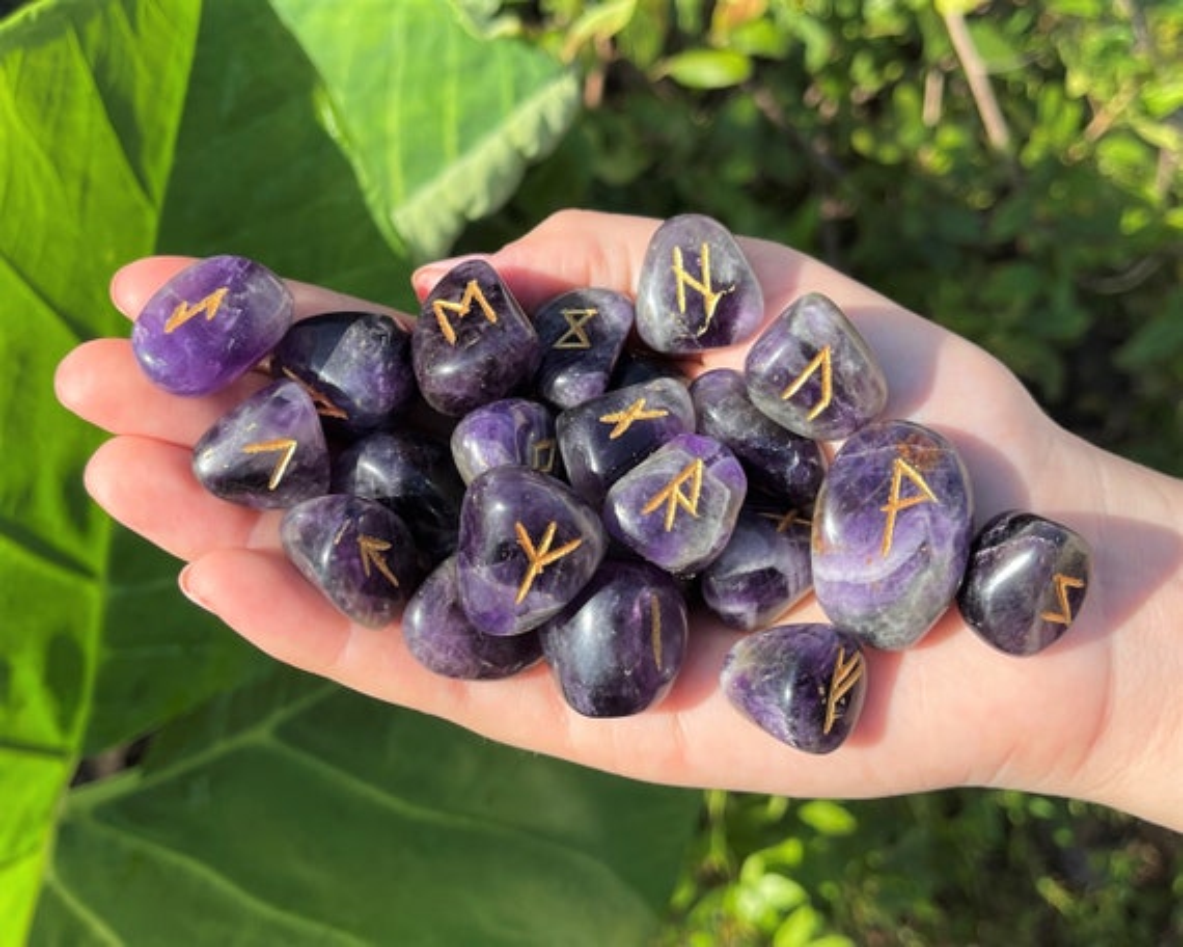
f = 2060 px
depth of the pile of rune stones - 318 mm
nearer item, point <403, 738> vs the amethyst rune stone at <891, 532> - the amethyst rune stone at <891, 532>
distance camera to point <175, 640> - 342 mm
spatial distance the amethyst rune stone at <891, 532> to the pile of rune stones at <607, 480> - 45 mm
